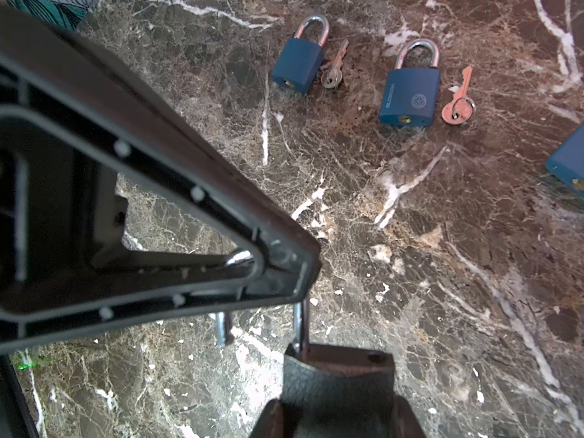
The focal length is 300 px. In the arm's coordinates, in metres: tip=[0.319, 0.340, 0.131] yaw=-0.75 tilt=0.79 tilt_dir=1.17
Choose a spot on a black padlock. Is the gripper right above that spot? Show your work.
Black padlock: pixel (339, 383)
Where the gripper would land: (329, 415)
Error right in the image ≈ 0.006 m
Error up in the image ≈ 0.010 m
Image right, in the arm's axes = (cos(yaw), sin(yaw)) = (cos(-0.75), sin(-0.75)) = (0.732, -0.682)
Image up, in the arm's axes = (-sin(yaw), cos(yaw)) = (0.682, 0.732)
Move = error right · image right + error up · image up = 0.006 · (0.732, -0.682) + 0.010 · (0.682, 0.732) = (0.011, 0.003) m
New position = tip + move = (0.319, 0.340) + (0.011, 0.003) = (0.330, 0.343) m
Distance to move = √(0.011² + 0.003²) = 0.011 m
Lined up (within 0.02 m)? 0.011 < 0.02, so yes
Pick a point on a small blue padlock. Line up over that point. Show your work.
Small blue padlock: pixel (298, 65)
Where the gripper would land: (329, 415)
Error right in the image ≈ -0.057 m
Error up in the image ≈ 0.221 m
Image right, in the arm's axes = (cos(yaw), sin(yaw)) = (cos(-0.75), sin(-0.75)) = (0.732, -0.682)
Image up, in the arm's axes = (-sin(yaw), cos(yaw)) = (0.682, 0.732)
Move = error right · image right + error up · image up = -0.057 · (0.732, -0.682) + 0.221 · (0.682, 0.732) = (0.109, 0.201) m
New position = tip + move = (0.319, 0.340) + (0.109, 0.201) = (0.428, 0.541) m
Distance to move = √(0.109² + 0.201²) = 0.229 m
Lined up to begin with (within 0.02 m)? 0.229 ≥ 0.02, so no
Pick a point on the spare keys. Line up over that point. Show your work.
Spare keys: pixel (458, 101)
Where the gripper would land: (329, 415)
Error right in the image ≈ 0.062 m
Error up in the image ≈ 0.167 m
Image right, in the arm's axes = (cos(yaw), sin(yaw)) = (cos(-0.75), sin(-0.75)) = (0.732, -0.682)
Image up, in the arm's axes = (-sin(yaw), cos(yaw)) = (0.682, 0.732)
Move = error right · image right + error up · image up = 0.062 · (0.732, -0.682) + 0.167 · (0.682, 0.732) = (0.159, 0.080) m
New position = tip + move = (0.319, 0.340) + (0.159, 0.080) = (0.478, 0.420) m
Distance to move = √(0.159² + 0.080²) = 0.178 m
Lined up to begin with (within 0.02 m)? 0.178 ≥ 0.02, so no
